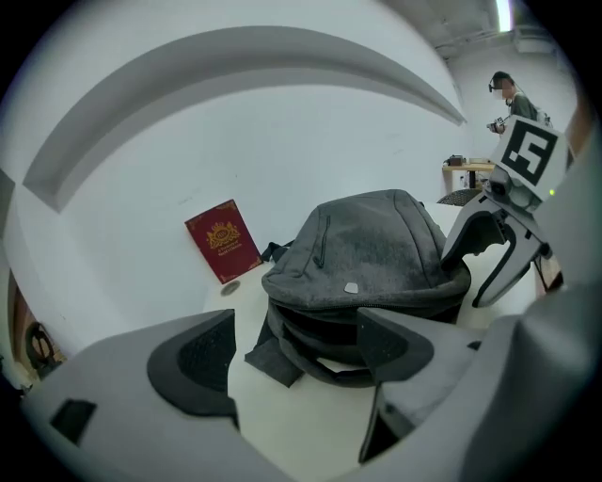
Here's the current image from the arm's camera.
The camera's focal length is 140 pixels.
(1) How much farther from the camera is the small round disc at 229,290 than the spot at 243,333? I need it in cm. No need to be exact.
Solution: Around 13 cm deeper.
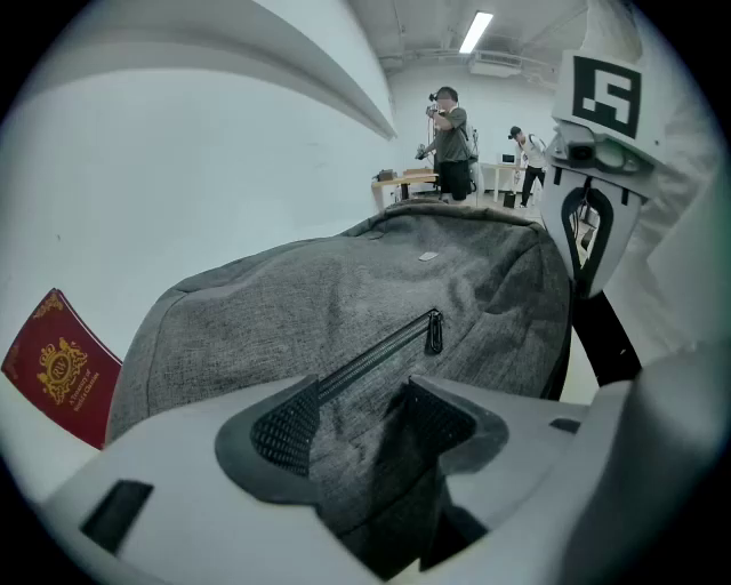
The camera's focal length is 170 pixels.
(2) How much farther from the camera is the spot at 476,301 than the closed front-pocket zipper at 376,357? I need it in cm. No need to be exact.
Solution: Around 3 cm deeper.
